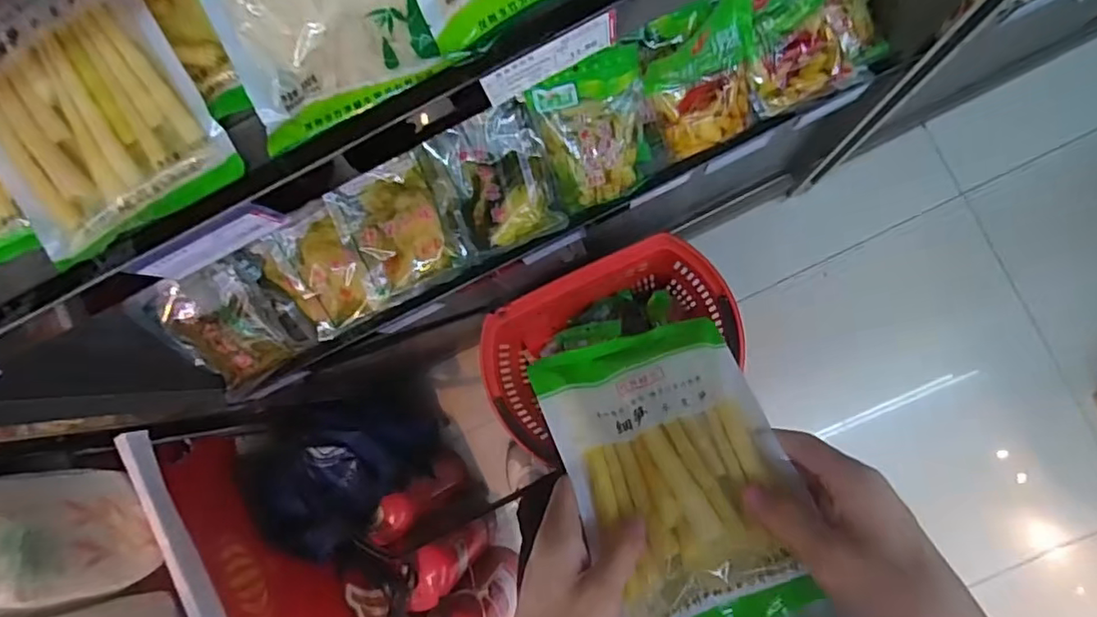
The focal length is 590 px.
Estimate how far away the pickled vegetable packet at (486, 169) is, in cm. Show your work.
Edge pixels: (472, 116), (514, 247)
True size ≈ 19.5 cm
Apparent size = sqrt((514 - 472)^2 + (247 - 116)^2) = 138 px
Depth = focal length * true size / apparent size = 590 * 19.5 / 138 = 83.4 cm
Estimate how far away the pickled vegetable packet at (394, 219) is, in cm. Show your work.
Edge pixels: (366, 172), (423, 290)
True size ≈ 19.0 cm
Apparent size = sqrt((423 - 366)^2 + (290 - 172)^2) = 131 px
Depth = focal length * true size / apparent size = 590 * 19.0 / 131 = 85.6 cm
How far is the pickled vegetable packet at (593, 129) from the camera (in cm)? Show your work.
Edge pixels: (578, 63), (624, 195)
True size ≈ 18.8 cm
Apparent size = sqrt((624 - 578)^2 + (195 - 63)^2) = 140 px
Depth = focal length * true size / apparent size = 590 * 18.8 / 140 = 79.2 cm
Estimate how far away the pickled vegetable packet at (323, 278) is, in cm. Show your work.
Edge pixels: (285, 221), (352, 324)
True size ≈ 17.9 cm
Apparent size = sqrt((352 - 285)^2 + (324 - 221)^2) = 123 px
Depth = focal length * true size / apparent size = 590 * 17.9 / 123 = 85.9 cm
